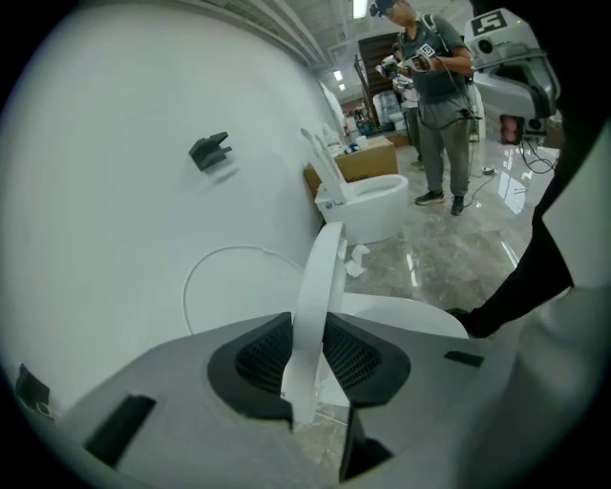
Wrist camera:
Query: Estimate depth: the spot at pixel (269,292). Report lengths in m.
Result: 0.365 meters.
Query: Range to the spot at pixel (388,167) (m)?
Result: 1.032 meters.
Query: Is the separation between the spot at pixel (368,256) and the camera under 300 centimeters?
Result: Yes.
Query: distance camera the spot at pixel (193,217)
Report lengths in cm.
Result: 46.7 centimeters.
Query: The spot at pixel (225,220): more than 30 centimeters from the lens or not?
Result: Yes.
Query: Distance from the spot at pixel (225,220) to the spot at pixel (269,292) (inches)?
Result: 16.6 inches.
